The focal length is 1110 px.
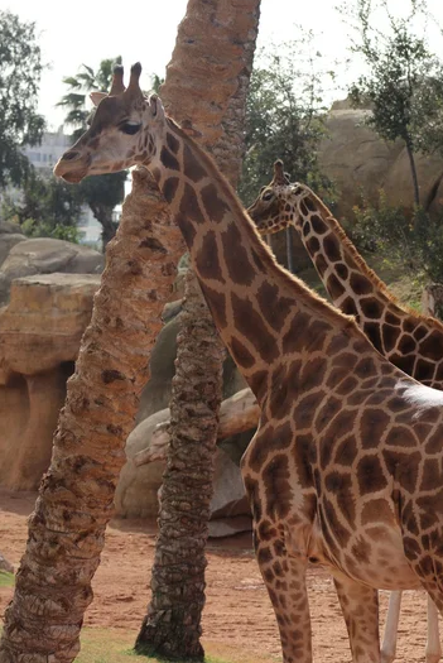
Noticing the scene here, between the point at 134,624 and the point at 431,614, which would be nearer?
the point at 431,614

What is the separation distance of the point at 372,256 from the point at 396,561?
23.9 metres

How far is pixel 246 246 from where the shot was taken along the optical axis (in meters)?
6.34

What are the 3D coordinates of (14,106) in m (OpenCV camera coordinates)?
(-7.66, -8.32, 41.06)

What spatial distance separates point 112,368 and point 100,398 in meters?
0.19

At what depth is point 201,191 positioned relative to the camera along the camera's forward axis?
6430 millimetres

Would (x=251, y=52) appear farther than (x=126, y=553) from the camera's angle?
No

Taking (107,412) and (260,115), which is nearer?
(107,412)

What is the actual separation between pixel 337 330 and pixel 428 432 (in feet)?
3.47

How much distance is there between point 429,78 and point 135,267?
19731 mm

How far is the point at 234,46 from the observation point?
24.3 ft

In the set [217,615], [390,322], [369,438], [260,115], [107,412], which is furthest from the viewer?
[260,115]

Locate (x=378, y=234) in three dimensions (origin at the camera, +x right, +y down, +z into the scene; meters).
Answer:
(3.56, -2.21, 25.32)

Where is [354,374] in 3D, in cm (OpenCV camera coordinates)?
(69, 22, 579)

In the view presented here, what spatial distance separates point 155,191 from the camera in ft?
22.3

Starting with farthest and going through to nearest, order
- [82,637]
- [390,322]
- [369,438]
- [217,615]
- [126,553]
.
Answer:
[126,553] > [217,615] > [82,637] > [390,322] > [369,438]

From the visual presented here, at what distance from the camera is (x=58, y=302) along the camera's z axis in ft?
75.2

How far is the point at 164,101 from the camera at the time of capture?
7.34 metres

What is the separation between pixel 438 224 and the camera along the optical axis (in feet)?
94.1

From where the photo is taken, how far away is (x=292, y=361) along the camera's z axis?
6063 mm

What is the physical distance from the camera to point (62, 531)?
20.9ft

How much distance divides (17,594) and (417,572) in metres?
2.56

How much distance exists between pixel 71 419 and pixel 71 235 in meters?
36.3
